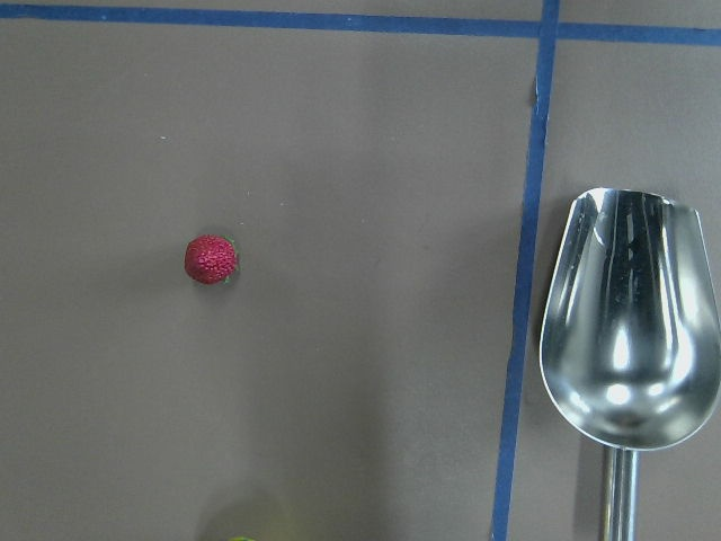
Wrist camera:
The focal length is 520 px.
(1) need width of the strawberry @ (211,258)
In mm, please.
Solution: roughly 31 mm
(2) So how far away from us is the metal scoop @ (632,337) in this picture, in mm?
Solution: roughly 301 mm
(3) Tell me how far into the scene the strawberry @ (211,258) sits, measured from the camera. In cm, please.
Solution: roughly 32 cm
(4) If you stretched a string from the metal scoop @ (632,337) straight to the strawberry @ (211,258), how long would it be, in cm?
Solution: roughly 25 cm
